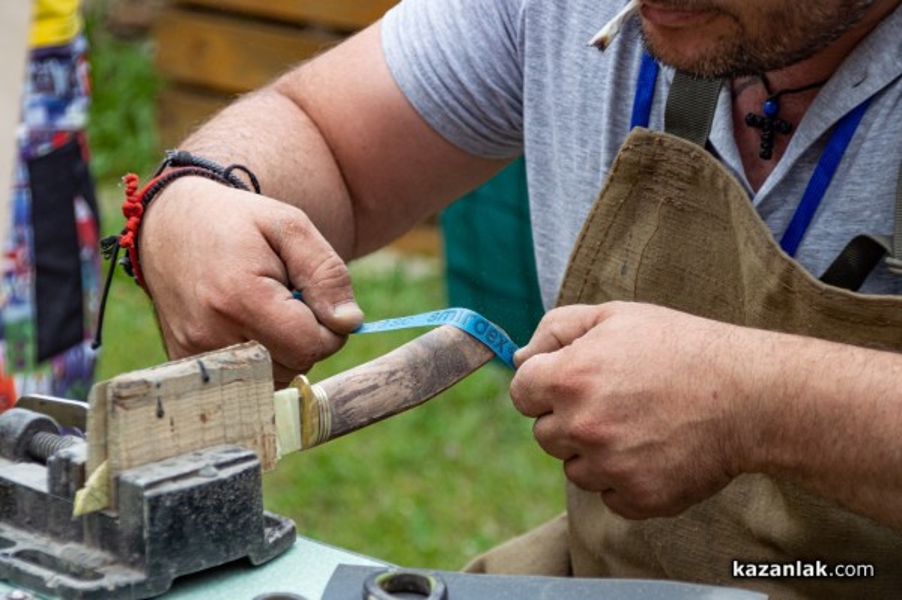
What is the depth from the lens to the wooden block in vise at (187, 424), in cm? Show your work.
Opposite edges: (74, 514), (267, 351)
Actual span across the line of sight ≈ 13.7 cm
Apparent span = √((267 − 74)² + (514 − 351)²) = 253 px
Focal length ≈ 2430 px
Distance from the camera = focal length × actual span / apparent span = 2430 × 13.7 / 253 = 131.6 cm
